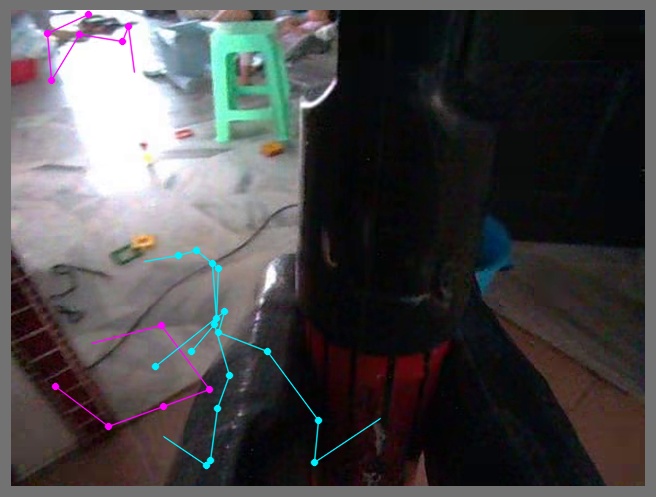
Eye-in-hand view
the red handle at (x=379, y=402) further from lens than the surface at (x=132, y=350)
Nope.
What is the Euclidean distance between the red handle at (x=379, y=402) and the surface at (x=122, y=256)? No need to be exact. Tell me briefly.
137 centimetres
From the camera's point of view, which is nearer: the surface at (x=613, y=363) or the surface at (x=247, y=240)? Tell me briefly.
The surface at (x=613, y=363), it seems.
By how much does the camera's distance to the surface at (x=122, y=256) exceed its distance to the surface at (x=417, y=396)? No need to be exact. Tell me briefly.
Around 123 centimetres deeper.
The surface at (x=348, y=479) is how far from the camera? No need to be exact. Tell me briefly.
7 centimetres from the camera.
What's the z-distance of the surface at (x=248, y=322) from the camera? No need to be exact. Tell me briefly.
Depth: 7 centimetres.
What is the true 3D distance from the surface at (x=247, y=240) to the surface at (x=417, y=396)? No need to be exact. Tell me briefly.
The distance is about 131 centimetres.
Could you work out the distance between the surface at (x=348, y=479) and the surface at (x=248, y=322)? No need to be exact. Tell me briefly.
The distance is about 3 centimetres.
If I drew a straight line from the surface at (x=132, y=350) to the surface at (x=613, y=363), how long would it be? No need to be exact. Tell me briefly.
Around 110 centimetres, point to point.
